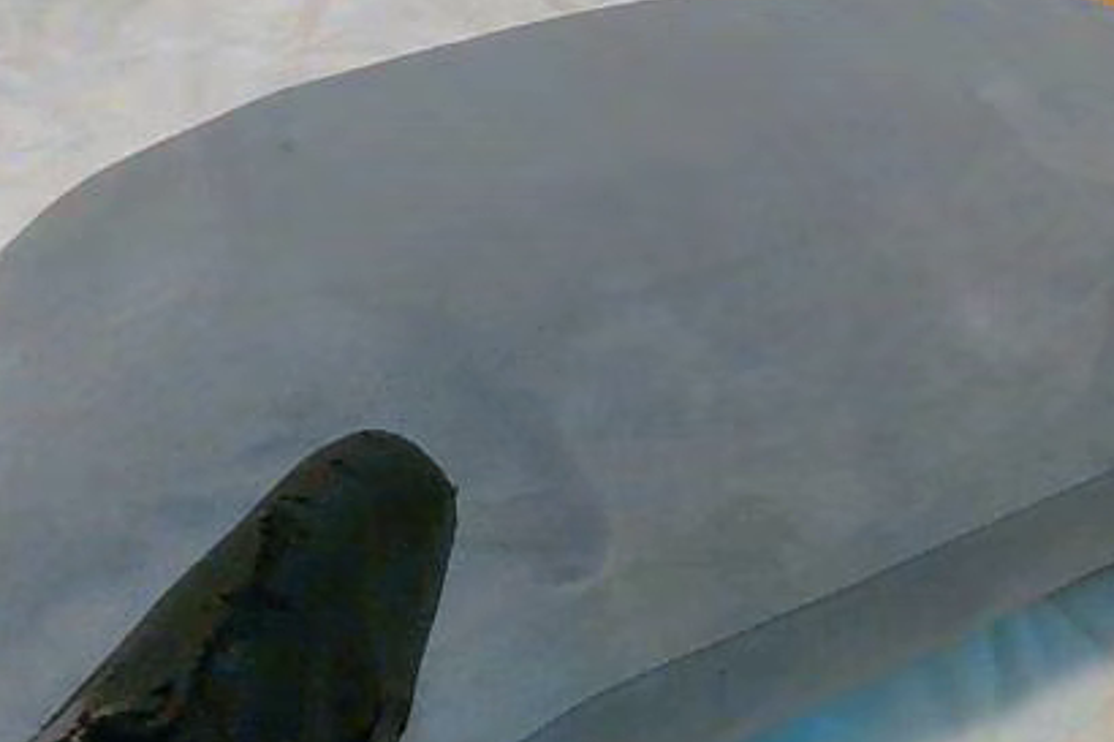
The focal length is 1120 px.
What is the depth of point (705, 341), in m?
0.213
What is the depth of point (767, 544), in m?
0.212
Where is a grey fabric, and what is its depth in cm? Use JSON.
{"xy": [808, 319], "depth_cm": 21.9}
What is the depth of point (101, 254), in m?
0.232
